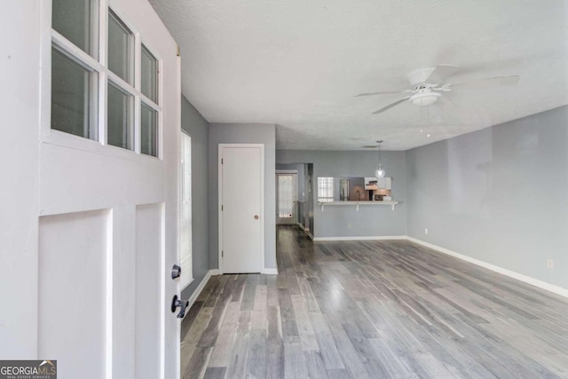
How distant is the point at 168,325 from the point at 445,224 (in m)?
5.89

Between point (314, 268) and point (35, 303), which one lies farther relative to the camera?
point (314, 268)

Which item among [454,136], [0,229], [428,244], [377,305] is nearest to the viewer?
[0,229]

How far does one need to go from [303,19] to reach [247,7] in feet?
1.16

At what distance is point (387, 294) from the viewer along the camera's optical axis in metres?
3.20

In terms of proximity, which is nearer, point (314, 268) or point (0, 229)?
point (0, 229)

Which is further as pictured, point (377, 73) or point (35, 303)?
point (377, 73)

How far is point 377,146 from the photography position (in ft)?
19.8

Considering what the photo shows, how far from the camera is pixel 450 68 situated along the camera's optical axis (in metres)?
1.85

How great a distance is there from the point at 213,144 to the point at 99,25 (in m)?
3.42

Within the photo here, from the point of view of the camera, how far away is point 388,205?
6801mm

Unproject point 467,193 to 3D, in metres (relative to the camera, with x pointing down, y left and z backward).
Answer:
(0.09, -3.55, -4.69)

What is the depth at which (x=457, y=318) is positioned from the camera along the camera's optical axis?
2.59 m

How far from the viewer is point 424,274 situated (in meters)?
3.95

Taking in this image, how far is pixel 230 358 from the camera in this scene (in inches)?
78.7

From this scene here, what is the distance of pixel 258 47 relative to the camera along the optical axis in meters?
1.82

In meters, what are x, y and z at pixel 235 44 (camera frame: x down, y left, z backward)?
(-1.07, 0.36, -1.79)

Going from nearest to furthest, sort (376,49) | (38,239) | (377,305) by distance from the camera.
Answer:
(38,239) < (376,49) < (377,305)

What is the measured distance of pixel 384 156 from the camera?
680cm

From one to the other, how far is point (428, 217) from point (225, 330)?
541 centimetres

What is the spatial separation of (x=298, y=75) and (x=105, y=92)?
6.19ft

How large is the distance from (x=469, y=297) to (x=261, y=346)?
2724 millimetres

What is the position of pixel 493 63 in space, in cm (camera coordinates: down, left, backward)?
(-106, -176, -204)
